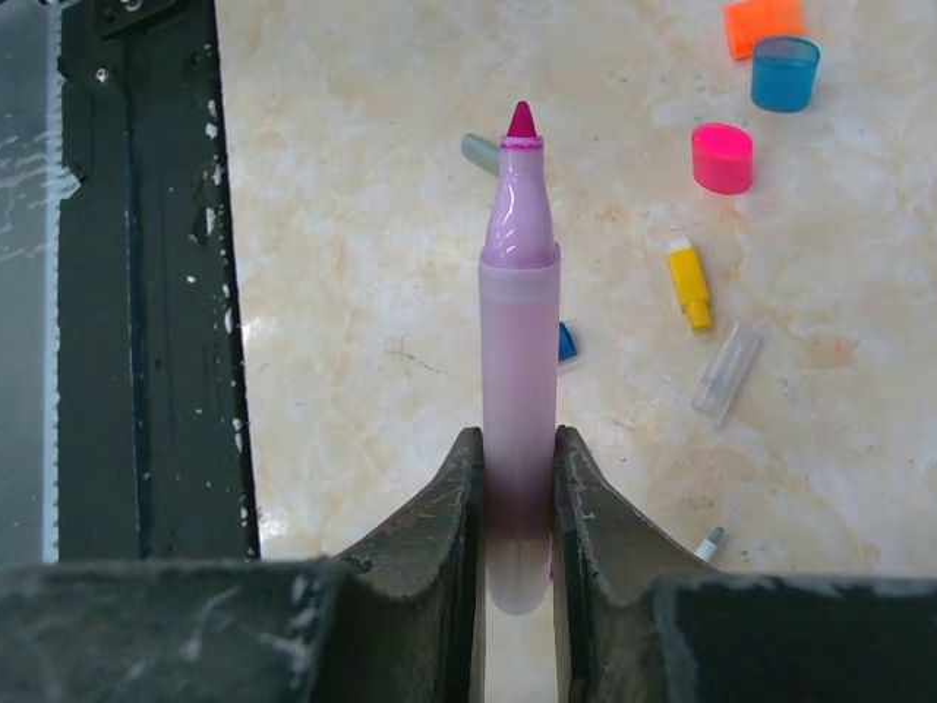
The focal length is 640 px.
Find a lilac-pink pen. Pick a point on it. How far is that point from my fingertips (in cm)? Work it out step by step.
Where the fingertips would meet: pixel (525, 443), depth ≈ 14.9 cm
Lilac-pink pen: pixel (517, 277), depth ≈ 10.5 cm
Ahead = object depth - fingertip depth = 10.5 - 14.9 = -4.4 cm
Right of the fingertips ≈ 0.0 cm
Down from the fingertips ≈ -3.3 cm
Distance = √(ahead² + right² + down²) = √((-4.4)² + 0.0² + (-3.3)²) = 5.5 cm
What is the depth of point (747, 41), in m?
0.285
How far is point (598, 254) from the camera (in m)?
0.295
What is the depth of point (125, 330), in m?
0.355
